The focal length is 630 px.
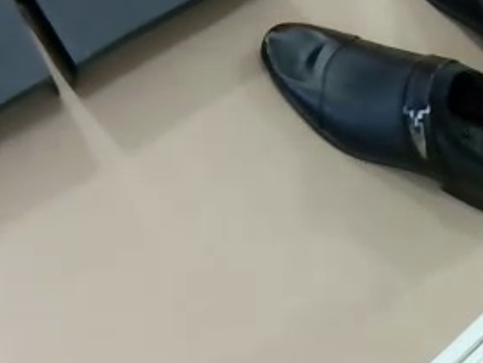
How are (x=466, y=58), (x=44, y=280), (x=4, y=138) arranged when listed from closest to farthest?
1. (x=44, y=280)
2. (x=4, y=138)
3. (x=466, y=58)

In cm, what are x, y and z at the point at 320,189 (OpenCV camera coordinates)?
(6.6, 0.6, 53.6)

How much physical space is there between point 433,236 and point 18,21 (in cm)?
39.3

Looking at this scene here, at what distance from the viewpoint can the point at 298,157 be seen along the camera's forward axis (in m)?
0.55

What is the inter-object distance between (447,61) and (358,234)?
0.16 meters

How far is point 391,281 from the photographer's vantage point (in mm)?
509

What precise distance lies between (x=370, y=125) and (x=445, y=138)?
0.212 ft

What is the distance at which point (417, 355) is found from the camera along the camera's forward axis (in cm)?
48.8

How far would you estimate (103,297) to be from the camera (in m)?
0.49

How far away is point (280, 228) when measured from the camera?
52.1 centimetres

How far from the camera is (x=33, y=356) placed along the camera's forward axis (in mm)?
470

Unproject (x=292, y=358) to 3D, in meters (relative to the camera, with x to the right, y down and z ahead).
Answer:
(0.038, 0.138, 0.482)

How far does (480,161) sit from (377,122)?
0.09m

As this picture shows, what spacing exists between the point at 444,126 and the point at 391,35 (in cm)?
15.7

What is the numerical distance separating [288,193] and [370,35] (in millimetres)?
185

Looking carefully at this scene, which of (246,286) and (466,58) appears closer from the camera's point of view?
(246,286)

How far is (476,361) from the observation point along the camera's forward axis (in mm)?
625

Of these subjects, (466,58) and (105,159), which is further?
(466,58)

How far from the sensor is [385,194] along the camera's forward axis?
1.763ft

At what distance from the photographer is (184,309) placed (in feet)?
1.61

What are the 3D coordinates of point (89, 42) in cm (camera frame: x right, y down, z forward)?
(-12.5, -11.3, 50.2)

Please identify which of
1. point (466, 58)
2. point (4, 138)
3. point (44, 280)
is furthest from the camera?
point (466, 58)

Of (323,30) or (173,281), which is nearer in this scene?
(173,281)
